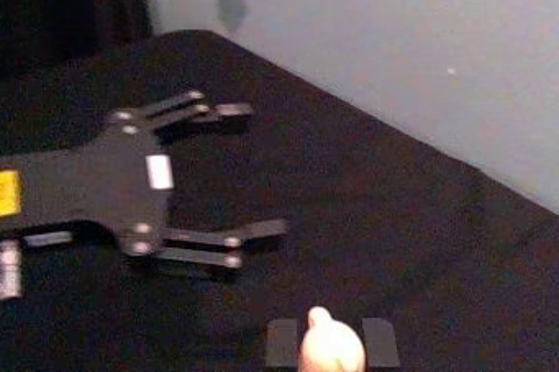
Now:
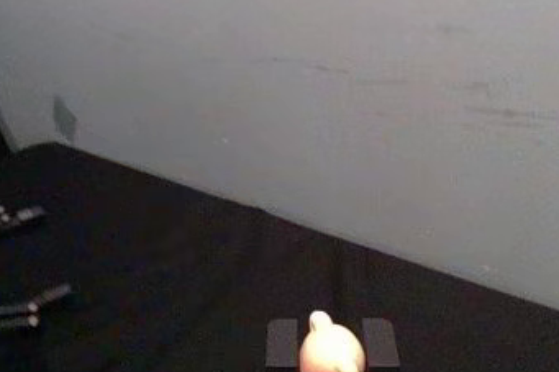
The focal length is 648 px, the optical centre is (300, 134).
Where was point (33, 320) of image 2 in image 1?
[232, 260]
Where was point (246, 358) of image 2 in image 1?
[473, 369]
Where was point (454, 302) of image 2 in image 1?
out of view
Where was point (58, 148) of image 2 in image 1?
[215, 38]
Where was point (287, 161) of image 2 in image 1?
[542, 116]
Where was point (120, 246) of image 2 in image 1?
[292, 171]
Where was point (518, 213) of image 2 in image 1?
out of view
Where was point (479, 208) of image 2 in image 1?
out of view
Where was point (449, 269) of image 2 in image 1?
out of view
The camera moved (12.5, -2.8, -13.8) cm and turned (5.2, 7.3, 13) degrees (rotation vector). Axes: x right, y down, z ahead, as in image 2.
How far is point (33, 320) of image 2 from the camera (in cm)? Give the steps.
Same point in image 1: (232, 260)
Lens distortion: small
Without the rotation = (232, 260) rotated by (-5.2, -7.3, -13) degrees = (184, 347)
Shift in x = 184 - 33 = 151 px
Pixels from centre = 184 - 300 = -116 px
Depth = (focal length * move right - pixels from centre * move ahead) / shift = (648 * 12.5 - (-116) * (-13.8)) / 151 = (8100 - 1600.8) / 151 = 6499.2 / 151 = 43.0 cm
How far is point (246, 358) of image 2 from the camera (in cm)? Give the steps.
Same point in image 1: (473, 369)
Lens distortion: small
Without the rotation = (473, 369) rotated by (-5.2, -7.3, -13) degrees = (447, 392)
Shift in x = 447 - 246 = 201 px
Pixels from centre = 447 - 300 = 147 px
Depth = (focal length * move right - pixels from centre * move ahead) / shift = (648 * 12.5 - 147 * (-13.8)) / 201 = (8100 - (-2028.6)) / 201 = 10128.6 / 201 = 50.4 cm
